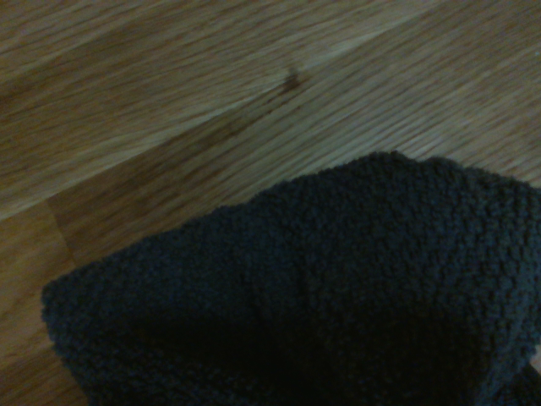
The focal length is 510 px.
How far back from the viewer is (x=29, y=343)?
0.196 metres

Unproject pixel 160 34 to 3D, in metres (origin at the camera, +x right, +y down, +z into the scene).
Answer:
(-0.045, -0.067, 0.209)

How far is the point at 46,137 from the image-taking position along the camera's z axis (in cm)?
20.5

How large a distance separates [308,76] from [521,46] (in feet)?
0.282

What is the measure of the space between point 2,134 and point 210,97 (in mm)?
84

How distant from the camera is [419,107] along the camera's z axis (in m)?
0.204

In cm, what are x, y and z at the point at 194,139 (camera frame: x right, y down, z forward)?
(-3.1, -2.3, 20.4)

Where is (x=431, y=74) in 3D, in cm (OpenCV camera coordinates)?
(6.4, -5.0, 20.6)

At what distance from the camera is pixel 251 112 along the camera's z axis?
8.08 inches

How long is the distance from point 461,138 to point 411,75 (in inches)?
1.25

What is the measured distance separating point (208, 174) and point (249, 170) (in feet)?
0.054

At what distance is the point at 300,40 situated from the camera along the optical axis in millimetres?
209

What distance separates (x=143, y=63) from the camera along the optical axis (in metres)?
0.208

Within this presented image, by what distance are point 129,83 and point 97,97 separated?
14 mm

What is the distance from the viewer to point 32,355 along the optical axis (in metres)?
0.195

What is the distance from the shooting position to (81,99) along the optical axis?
0.206m

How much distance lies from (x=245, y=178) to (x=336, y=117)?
44 mm

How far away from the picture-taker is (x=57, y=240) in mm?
200
